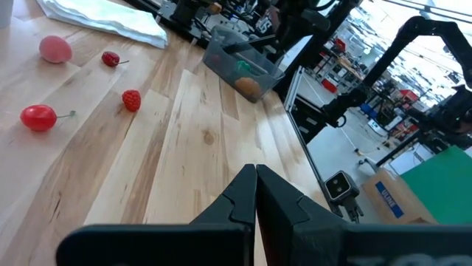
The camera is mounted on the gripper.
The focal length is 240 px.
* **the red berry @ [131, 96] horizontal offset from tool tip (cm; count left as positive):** +14.9
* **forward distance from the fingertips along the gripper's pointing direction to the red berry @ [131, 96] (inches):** 8.3
